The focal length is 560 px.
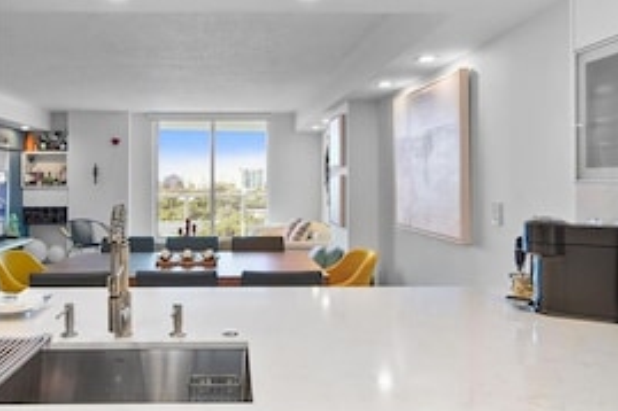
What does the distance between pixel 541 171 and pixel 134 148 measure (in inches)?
251

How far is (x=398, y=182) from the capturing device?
530cm

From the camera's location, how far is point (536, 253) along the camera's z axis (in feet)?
6.60

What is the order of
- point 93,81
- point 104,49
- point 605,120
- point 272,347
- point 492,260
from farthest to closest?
point 93,81 > point 104,49 > point 492,260 > point 605,120 > point 272,347

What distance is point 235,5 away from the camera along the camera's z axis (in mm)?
2493

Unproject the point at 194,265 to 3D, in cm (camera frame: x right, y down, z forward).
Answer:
(-92, 46, 422)

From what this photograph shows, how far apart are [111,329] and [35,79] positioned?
4.78 m

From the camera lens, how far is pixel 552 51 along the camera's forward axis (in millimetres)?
2974

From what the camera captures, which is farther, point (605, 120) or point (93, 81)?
point (93, 81)

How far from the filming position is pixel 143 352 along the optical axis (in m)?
1.54

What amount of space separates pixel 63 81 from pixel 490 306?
5080mm

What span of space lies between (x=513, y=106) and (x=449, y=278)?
1.50 meters

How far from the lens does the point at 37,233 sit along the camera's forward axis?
26.5ft

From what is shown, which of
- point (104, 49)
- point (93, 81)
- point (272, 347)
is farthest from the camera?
point (93, 81)

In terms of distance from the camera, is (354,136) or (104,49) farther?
(354,136)

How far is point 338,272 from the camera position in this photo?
4.20m

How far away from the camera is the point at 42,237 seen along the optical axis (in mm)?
8071

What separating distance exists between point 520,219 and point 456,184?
751 mm

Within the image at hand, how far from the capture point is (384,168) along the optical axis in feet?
19.2

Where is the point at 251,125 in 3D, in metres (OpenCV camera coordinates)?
(-0.97, -1.27, 8.65)

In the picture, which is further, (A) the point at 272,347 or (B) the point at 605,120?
(B) the point at 605,120

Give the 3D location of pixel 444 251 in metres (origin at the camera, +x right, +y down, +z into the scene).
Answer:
(0.99, 0.34, 4.46)

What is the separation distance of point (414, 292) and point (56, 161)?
23.6 feet
